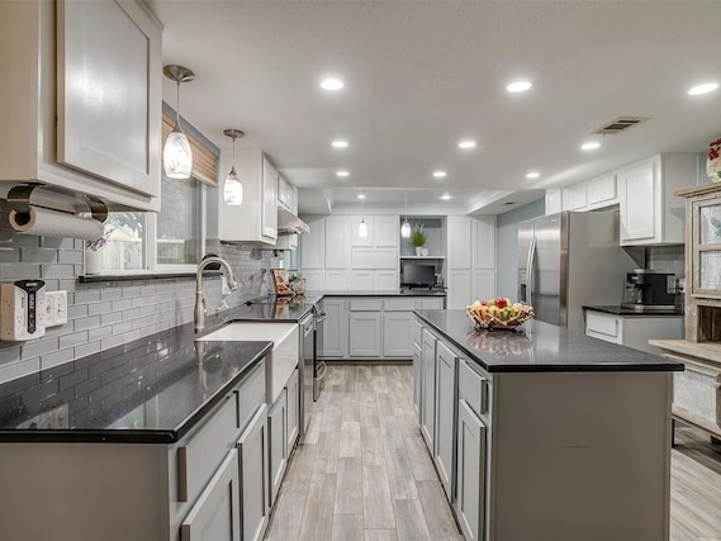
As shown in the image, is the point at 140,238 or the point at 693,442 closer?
the point at 140,238

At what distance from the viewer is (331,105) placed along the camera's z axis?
240cm

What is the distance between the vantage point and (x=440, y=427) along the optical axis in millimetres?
2357

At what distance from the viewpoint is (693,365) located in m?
2.64

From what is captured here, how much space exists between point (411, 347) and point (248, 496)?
3.90 meters

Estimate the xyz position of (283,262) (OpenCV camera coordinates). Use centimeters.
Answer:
(-115, -11, 610)

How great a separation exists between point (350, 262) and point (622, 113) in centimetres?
541

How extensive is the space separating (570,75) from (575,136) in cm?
109

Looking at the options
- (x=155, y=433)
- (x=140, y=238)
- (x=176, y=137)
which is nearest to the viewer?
(x=155, y=433)

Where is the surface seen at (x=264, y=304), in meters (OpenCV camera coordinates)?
(-0.87, 0.31, 3.69)

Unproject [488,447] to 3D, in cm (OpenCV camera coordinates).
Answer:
(48, 67, 154)

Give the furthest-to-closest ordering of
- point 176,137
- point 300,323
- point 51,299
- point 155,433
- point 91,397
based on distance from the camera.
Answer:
point 300,323 → point 176,137 → point 51,299 → point 91,397 → point 155,433

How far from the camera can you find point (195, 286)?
2.64 metres

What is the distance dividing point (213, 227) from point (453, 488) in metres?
2.38

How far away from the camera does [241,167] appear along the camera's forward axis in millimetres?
3313

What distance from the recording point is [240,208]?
3217mm

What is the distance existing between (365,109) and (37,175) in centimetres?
186

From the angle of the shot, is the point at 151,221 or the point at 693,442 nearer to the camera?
the point at 151,221

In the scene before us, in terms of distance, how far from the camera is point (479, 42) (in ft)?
5.53

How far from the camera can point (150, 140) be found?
1.41 metres

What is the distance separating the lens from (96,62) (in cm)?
111

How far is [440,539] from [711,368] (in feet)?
6.58

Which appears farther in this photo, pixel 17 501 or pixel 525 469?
pixel 525 469
